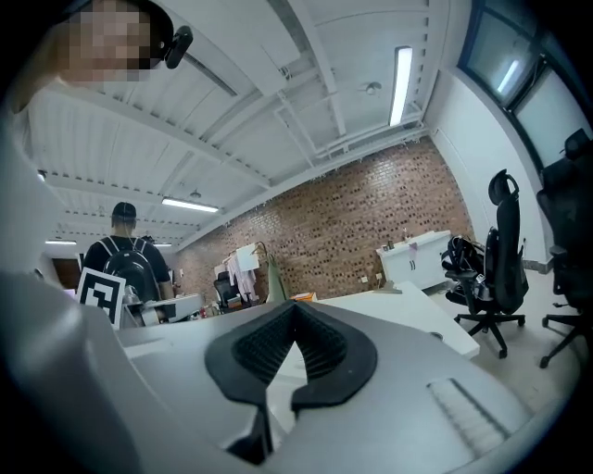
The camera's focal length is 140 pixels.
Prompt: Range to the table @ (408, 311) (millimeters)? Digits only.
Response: 389

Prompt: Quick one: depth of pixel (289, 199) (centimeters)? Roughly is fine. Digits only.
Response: 279

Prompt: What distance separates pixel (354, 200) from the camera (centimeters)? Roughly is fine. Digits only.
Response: 227

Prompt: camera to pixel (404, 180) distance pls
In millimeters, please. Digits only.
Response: 1920

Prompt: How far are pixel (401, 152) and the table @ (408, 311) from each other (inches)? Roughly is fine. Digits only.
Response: 107

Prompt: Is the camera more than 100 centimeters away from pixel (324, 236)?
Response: Yes

